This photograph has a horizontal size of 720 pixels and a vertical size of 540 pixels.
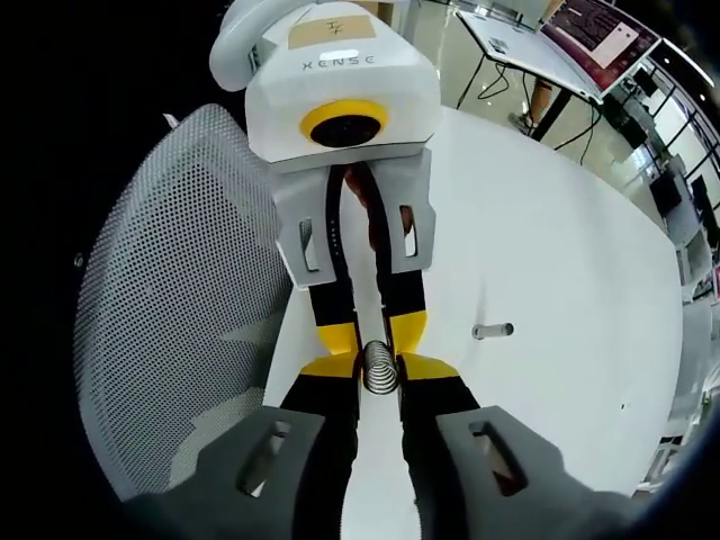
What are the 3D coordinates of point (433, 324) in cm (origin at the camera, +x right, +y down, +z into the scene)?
(6.6, 6.6, 23.3)

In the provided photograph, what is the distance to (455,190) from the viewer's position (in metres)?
0.300

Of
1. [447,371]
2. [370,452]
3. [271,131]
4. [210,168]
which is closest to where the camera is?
[271,131]

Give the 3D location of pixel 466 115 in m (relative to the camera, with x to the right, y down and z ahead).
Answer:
(0.185, -0.277, 0.368)

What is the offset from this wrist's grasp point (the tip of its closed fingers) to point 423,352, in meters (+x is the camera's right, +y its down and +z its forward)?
(0.050, 0.031, 0.096)

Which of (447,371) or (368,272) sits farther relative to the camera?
(368,272)

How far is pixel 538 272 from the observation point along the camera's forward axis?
10.34 inches

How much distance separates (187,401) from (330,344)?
176 mm

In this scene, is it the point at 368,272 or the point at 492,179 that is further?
the point at 492,179

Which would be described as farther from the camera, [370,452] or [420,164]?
[370,452]

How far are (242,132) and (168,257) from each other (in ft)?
0.380

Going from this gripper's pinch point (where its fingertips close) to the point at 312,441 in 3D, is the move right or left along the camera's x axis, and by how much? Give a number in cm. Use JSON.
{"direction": "left", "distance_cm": 1.9}

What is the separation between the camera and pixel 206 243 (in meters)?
0.159

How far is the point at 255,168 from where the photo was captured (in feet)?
0.598

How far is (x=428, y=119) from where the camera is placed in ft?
0.237

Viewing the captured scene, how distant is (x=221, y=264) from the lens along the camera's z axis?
17.5 centimetres

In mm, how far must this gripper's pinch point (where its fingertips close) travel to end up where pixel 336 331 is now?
32

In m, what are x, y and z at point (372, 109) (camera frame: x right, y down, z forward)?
(0.001, -0.045, 0.061)

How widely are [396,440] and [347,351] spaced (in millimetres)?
147

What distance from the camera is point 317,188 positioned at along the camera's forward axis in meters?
0.106

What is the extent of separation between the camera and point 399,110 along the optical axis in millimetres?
66

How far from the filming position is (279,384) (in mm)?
201

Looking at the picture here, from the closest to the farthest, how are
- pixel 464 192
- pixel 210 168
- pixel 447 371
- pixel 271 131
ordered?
pixel 271 131 < pixel 447 371 < pixel 210 168 < pixel 464 192

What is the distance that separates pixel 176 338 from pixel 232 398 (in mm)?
99

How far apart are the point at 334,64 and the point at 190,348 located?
0.221 m

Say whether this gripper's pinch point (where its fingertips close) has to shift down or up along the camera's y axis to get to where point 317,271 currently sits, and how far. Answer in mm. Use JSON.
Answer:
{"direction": "up", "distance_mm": 56}

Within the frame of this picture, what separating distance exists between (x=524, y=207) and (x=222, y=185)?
1.247 ft
